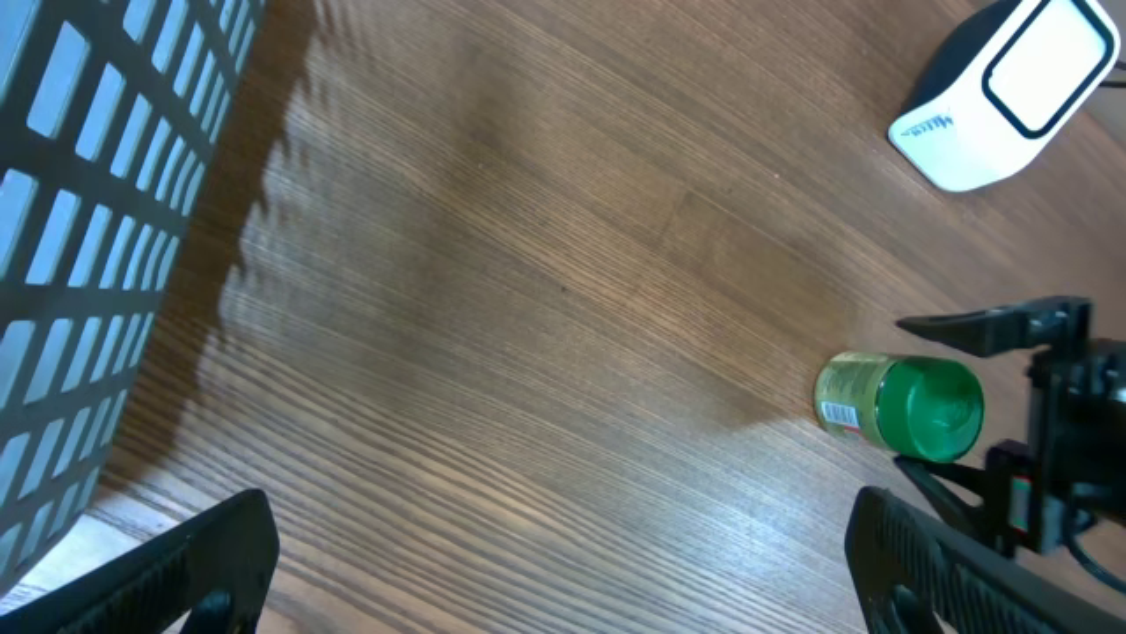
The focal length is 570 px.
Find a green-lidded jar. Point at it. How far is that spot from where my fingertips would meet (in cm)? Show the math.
Where the fingertips would meet: pixel (558, 520), depth ≈ 9.5 cm
Green-lidded jar: pixel (901, 402), depth ≈ 34.8 cm
Ahead = object depth - fingertip depth = 34.8 - 9.5 = 25.3 cm
Right of the fingertips ≈ 20.8 cm
Down from the fingertips ≈ 1.8 cm
Straight-line distance = sqrt(ahead^2 + right^2 + down^2) = sqrt(25.3^2 + 20.8^2 + 1.8^2) = 32.8 cm
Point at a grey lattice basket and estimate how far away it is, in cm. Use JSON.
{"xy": [118, 67], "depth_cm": 15.7}
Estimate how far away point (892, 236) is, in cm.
44.7
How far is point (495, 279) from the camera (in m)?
0.356
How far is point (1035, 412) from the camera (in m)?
0.275
